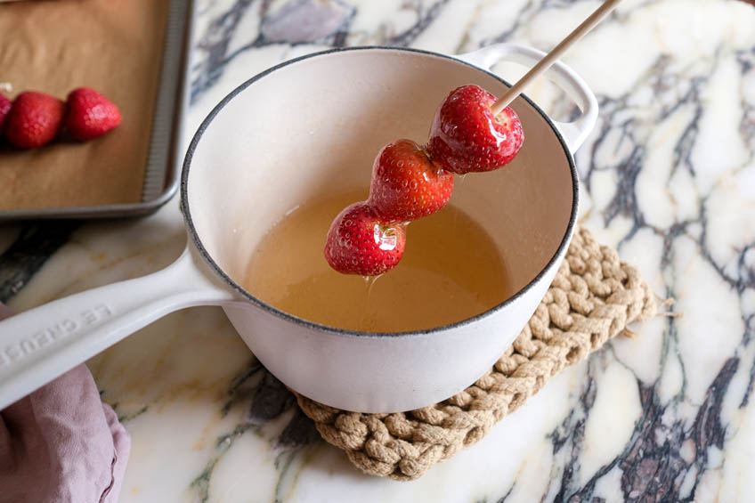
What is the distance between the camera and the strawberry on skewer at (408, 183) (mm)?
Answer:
About 457 mm.
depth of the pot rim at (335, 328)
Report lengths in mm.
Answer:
About 401 mm.
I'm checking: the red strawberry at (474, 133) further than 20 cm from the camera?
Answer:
Yes.
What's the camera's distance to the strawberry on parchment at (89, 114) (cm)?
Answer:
About 62.5 cm.
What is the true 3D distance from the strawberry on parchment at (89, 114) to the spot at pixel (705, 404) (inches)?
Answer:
About 14.8 in.
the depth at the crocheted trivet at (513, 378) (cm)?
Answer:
About 49.4 cm.
